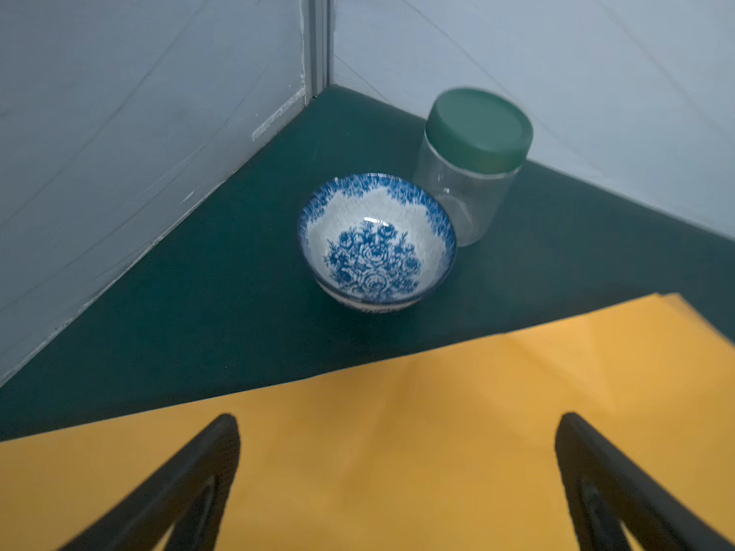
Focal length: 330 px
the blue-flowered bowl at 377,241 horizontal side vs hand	left
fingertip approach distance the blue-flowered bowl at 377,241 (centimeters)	18.9
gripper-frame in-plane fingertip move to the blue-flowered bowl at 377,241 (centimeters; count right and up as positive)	(-1.4, -3.0)
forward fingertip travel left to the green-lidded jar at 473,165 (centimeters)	16.5
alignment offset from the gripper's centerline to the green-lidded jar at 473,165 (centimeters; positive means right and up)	(5.5, 3.5)
